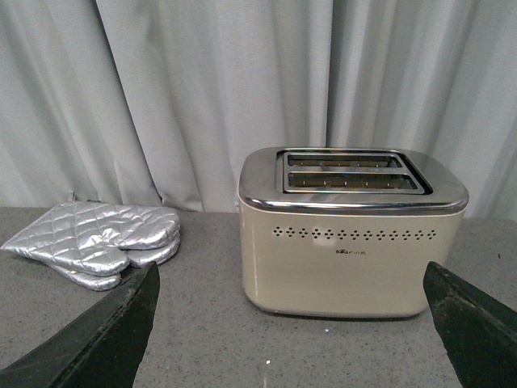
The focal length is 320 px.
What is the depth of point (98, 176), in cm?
61.8
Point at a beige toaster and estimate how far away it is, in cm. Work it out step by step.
Location: (343, 226)
Endpoints: (240, 230), (454, 235)
Apparent size = √((454 - 240)² + (235 - 230)²) = 214 px
Physical size ≈ 23.1 cm
Depth = focal length · physical size / apparent size = 320 · 23.1 / 214 = 34.5 cm
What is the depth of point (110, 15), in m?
0.445
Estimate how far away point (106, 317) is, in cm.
7.3
